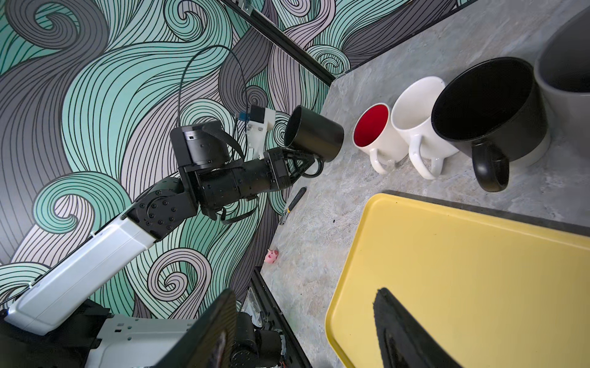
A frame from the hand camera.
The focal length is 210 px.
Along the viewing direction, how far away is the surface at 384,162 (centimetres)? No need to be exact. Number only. 38
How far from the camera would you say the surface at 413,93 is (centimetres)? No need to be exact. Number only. 32
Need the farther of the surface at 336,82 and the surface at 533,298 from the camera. surface at 336,82
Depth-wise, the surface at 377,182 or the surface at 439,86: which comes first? surface at 439,86
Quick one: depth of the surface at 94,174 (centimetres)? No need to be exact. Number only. 54
